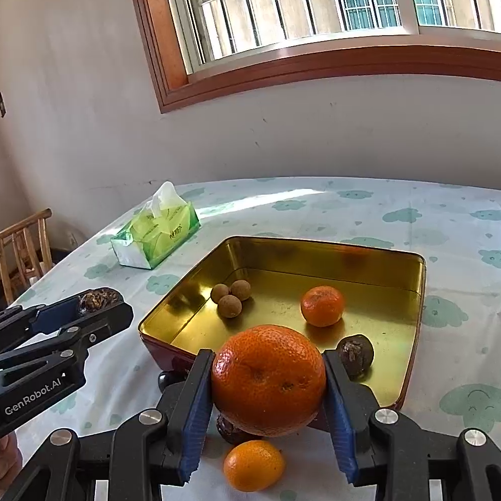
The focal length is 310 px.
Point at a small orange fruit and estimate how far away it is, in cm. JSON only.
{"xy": [254, 464], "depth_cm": 17.1}
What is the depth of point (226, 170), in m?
0.901
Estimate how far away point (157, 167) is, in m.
1.037
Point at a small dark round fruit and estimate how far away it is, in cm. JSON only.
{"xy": [354, 351], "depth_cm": 24.0}
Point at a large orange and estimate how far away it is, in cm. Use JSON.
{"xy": [268, 371], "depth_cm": 9.7}
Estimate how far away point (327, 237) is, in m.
0.437
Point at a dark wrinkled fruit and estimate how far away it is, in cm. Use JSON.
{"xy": [240, 439], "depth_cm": 20.4}
